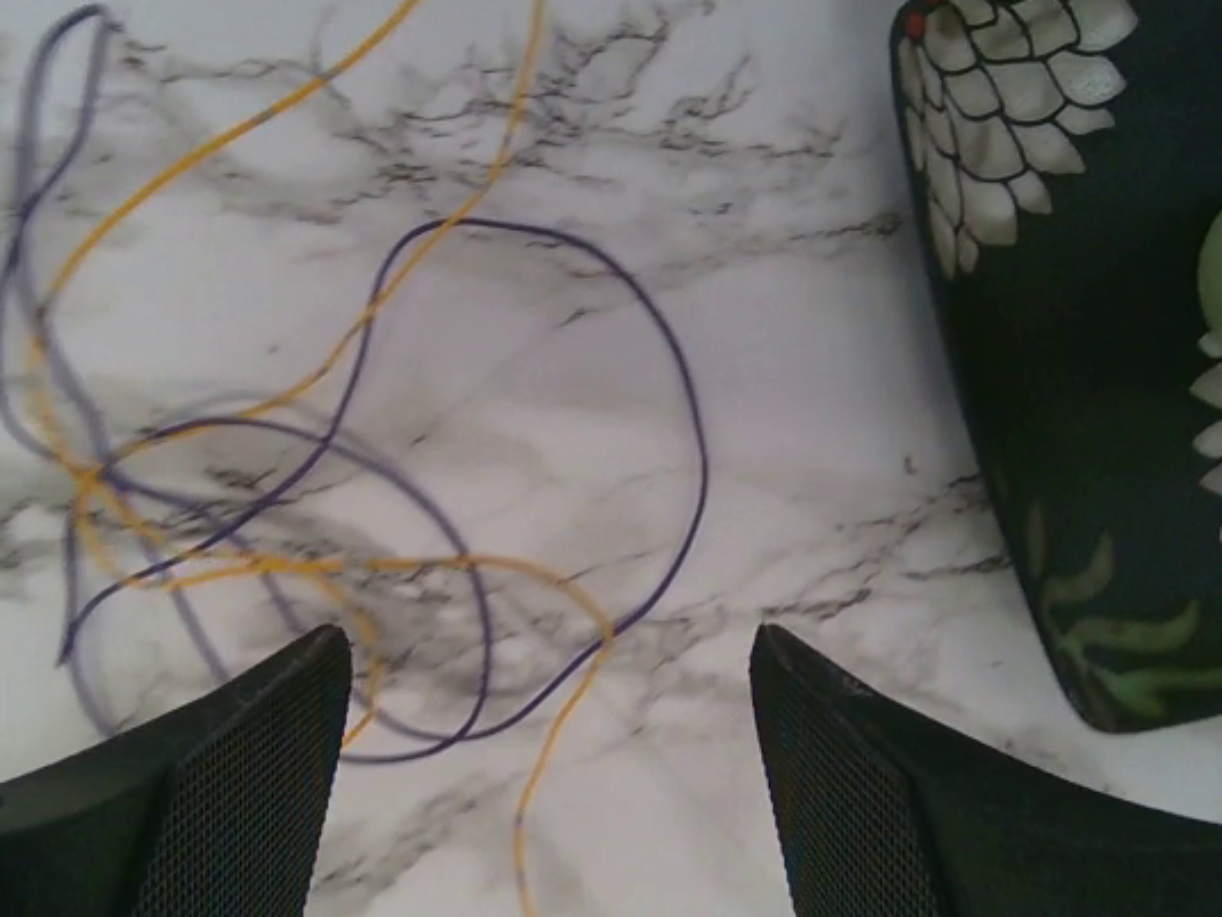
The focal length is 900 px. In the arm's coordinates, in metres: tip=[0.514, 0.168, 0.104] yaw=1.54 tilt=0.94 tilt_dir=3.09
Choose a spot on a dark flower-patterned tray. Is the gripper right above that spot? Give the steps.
Dark flower-patterned tray: at (1086, 124)
Where the gripper would land: (537, 630)
Error right in the image ≈ 0.148 m
Error up in the image ≈ 0.135 m
Image right, in the arm's axes = (cos(yaw), sin(yaw)) = (cos(1.54), sin(1.54)) = (0.031, 1.000)
Image up, in the arm's axes = (-sin(yaw), cos(yaw)) = (-1.000, 0.031)
Move = error right × image right + error up × image up = 0.148 × (0.031, 1.000) + 0.135 × (-1.000, 0.031) = (-0.130, 0.152) m
New position = tip + move = (0.514, 0.168) + (-0.130, 0.152) = (0.384, 0.320) m
Length of the move = √((-0.130)² + 0.152²) = 0.200 m
Lined up (within 0.02 m)? 0.200 ≥ 0.02, so no
